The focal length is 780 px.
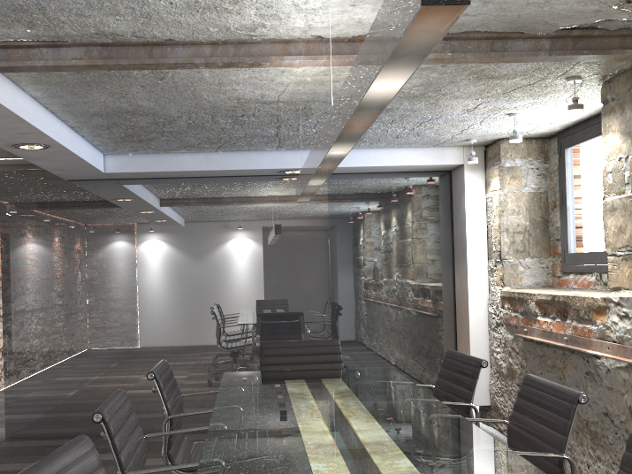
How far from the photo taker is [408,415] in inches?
113

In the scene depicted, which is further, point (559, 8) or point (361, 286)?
point (361, 286)

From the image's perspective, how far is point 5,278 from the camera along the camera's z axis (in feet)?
19.9

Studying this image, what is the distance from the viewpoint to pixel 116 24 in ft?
9.19

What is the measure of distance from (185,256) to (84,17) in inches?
141

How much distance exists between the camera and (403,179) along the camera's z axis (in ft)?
20.7

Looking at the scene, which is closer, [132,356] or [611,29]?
[611,29]

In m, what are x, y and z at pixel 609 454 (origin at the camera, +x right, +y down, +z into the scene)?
(1.48, 1.10, 3.99)

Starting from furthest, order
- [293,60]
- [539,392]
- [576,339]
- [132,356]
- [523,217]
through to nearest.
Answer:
[132,356], [523,217], [576,339], [293,60], [539,392]

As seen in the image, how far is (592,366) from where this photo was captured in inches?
164

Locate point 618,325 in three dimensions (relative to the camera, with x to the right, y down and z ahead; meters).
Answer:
(1.46, 0.43, 3.86)

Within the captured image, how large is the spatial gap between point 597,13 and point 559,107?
5.75 ft

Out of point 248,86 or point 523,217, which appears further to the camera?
point 523,217

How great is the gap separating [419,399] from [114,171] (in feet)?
11.1

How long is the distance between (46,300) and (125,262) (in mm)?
690

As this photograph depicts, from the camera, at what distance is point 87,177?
19.6 feet

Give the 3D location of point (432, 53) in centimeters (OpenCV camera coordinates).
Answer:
(45, -71, 310)

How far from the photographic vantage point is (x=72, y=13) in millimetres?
2672

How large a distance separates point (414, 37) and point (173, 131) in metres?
3.80

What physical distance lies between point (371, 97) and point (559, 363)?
3.30 metres

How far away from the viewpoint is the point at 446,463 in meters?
2.15

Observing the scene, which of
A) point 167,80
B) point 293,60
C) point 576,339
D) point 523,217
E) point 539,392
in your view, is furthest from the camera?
point 523,217

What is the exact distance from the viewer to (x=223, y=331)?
6.18m
